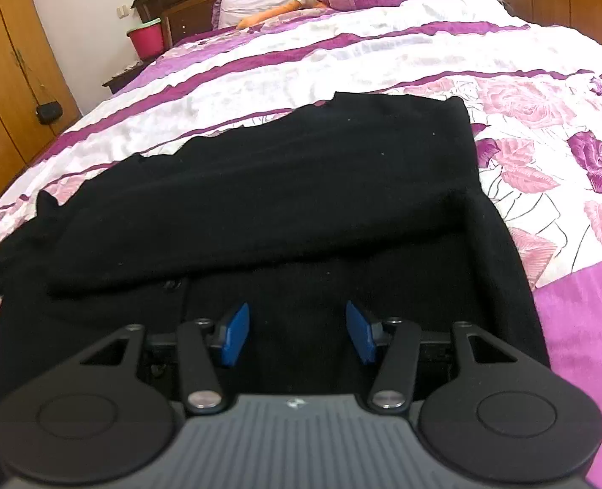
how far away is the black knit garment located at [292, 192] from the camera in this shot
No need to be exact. 21cm, roughly.
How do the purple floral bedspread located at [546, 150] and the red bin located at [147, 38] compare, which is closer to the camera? The purple floral bedspread is closest.
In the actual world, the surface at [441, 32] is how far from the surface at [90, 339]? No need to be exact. Around 63cm.
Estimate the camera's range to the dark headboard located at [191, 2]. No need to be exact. That's 151cm.
